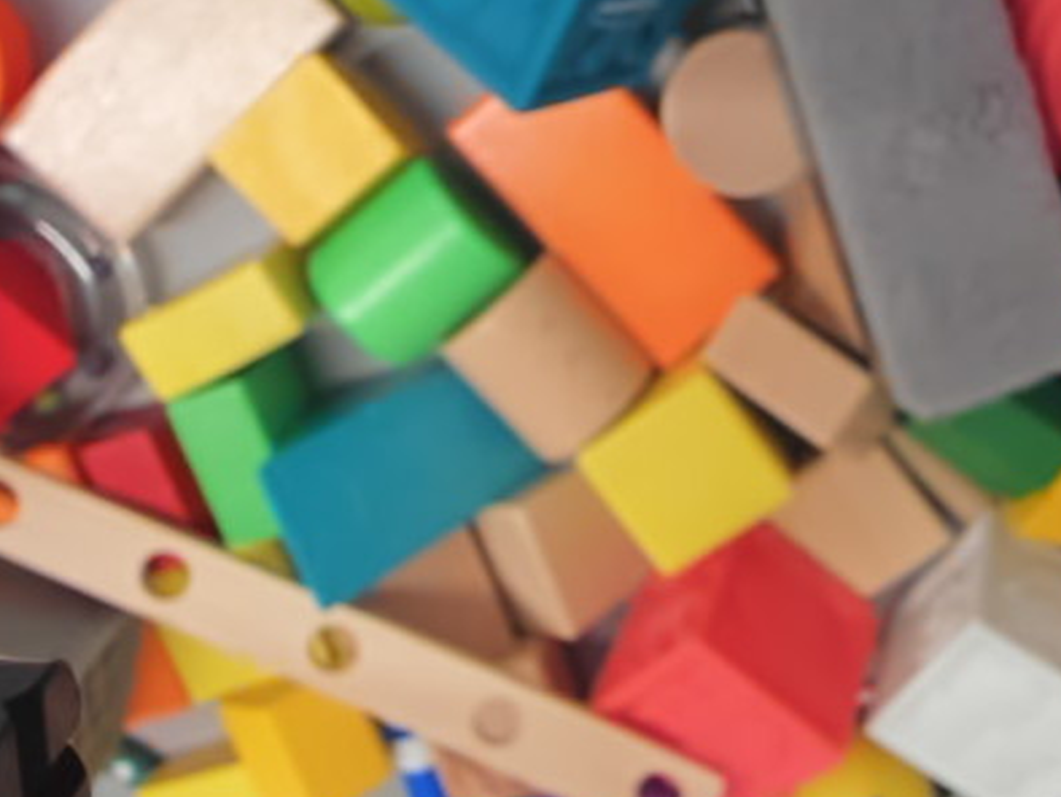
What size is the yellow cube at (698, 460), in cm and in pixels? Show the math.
Actual size: about 4.6 cm
Edge pixels: (623, 522), (750, 418)
Size in the image = sqrt((750 - 623)^2 + (522 - 418)^2) = 164 px
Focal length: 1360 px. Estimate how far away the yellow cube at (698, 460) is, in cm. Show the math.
Distance from the camera = focal length * actual size / size in the image = 1360 * 4.6 / 164 = 38.1 cm
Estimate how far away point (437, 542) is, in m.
0.41
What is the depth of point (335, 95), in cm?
35.5
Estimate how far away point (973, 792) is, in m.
0.39
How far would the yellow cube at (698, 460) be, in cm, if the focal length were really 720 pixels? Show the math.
Distance from the camera = focal length * actual size / size in the image = 720 * 4.6 / 164 = 20.2 cm
